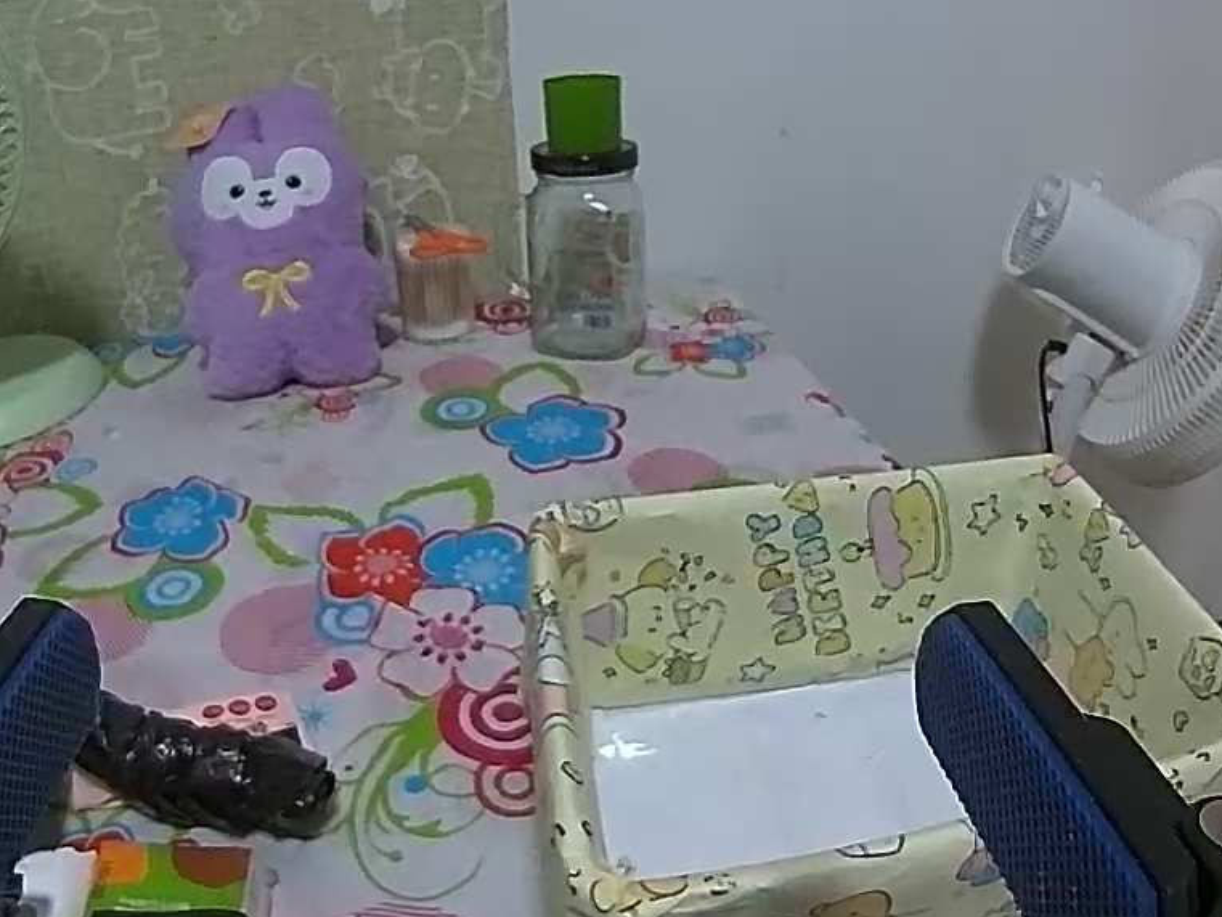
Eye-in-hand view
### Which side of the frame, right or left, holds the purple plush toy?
left

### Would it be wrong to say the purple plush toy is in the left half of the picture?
no

